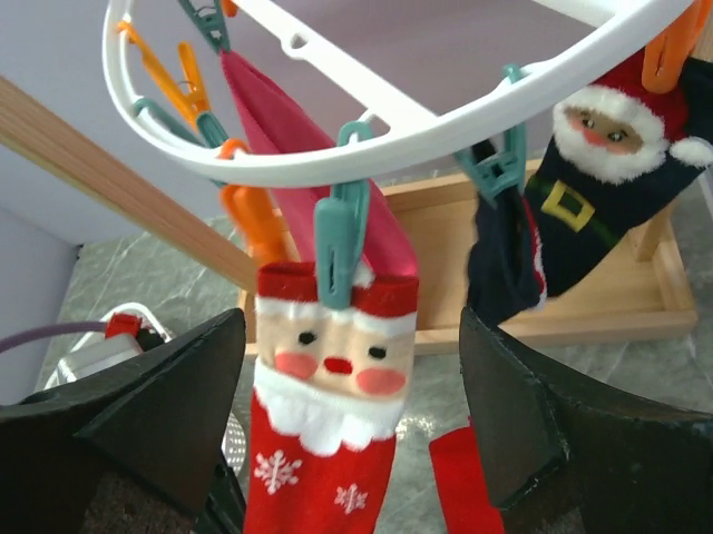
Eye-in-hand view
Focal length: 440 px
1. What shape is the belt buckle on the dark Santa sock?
The buckle is a squarish frame with an open middle.
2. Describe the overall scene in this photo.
A round white hanger with teal and orange clips holds several socks, including ones with Santa faces. Black gripper fingers reach in from the bottom of the picture. Behind are a wooden frame or shelf, a grey marbled floor and pale walls.
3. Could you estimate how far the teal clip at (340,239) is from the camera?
15.9 cm
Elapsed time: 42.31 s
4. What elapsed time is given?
42.31 s
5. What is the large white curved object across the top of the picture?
It is the rim of a round clip hanger for drying laundry.
